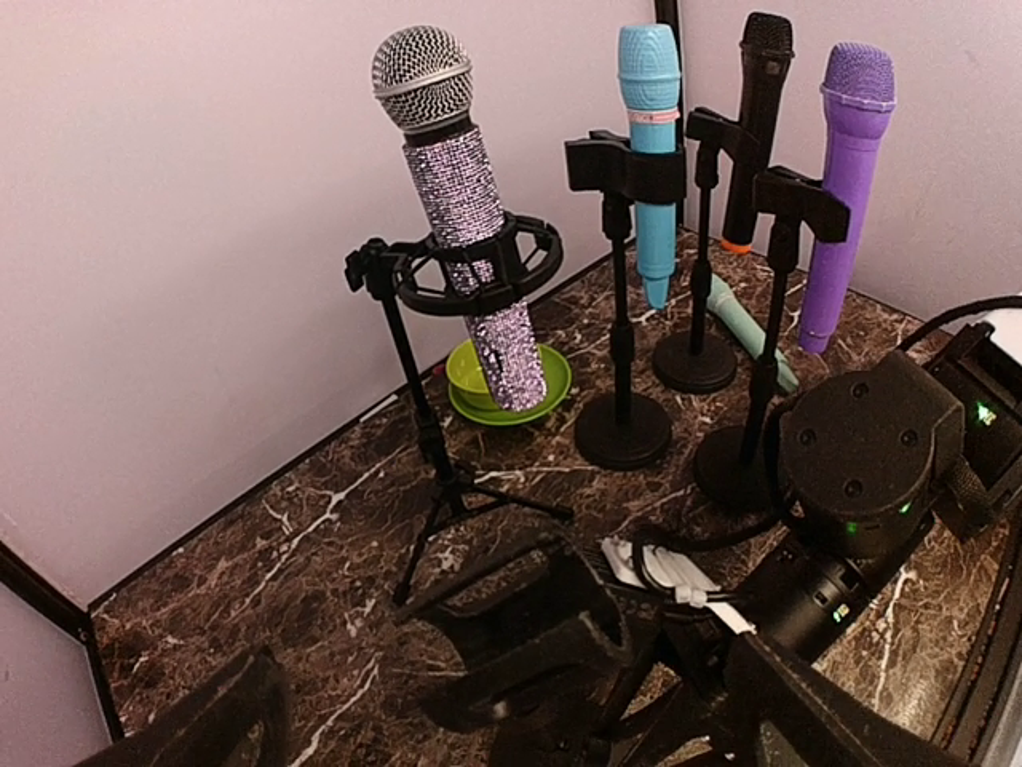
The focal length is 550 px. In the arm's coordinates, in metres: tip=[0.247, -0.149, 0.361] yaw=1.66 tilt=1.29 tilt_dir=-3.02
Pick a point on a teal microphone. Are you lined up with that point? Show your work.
Teal microphone: at (647, 48)
Going straight down, the gripper lands: below the picture
Gap right in the picture: about 0.106 m
Gap up in the picture: about 0.344 m
Picture right, in the arm's axes = (cos(yaw), sin(yaw)) = (cos(1.66), sin(1.66)) = (-0.089, 0.996)
Picture up, in the arm's axes = (-sin(yaw), cos(yaw)) = (-0.996, -0.089)
Move = gap right * picture right + gap up * picture up = 0.106 * (-0.089, 0.996) + 0.344 * (-0.996, -0.089) = (-0.352, 0.075) m
Target = tip + move = (0.247, -0.149) + (-0.352, 0.075) = (-0.105, -0.074) m
Distance to move = sqrt((-0.352)^2 + 0.075^2) = 0.360 m
Lined up (within 0.02 m)? 0.360 >= 0.02, so no
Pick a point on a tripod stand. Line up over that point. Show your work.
Tripod stand: at (371, 270)
Going straight down, the gripper lands: below the picture
Gap right in the picture: about -0.092 m
Gap up in the picture: about 0.272 m
Picture right, in the arm's axes = (cos(yaw), sin(yaw)) = (cos(1.66), sin(1.66)) = (-0.089, 0.996)
Picture up, in the arm's axes = (-sin(yaw), cos(yaw)) = (-0.996, -0.089)
Move = gap right * picture right + gap up * picture up = -0.092 * (-0.089, 0.996) + 0.272 * (-0.996, -0.089) = (-0.263, -0.116) m
Target = tip + move = (0.247, -0.149) + (-0.263, -0.116) = (-0.016, -0.265) m
Distance to move = sqrt((-0.263)^2 + (-0.116)^2) = 0.287 m
Lined up to begin with (within 0.02 m)? 0.287 >= 0.02, so no
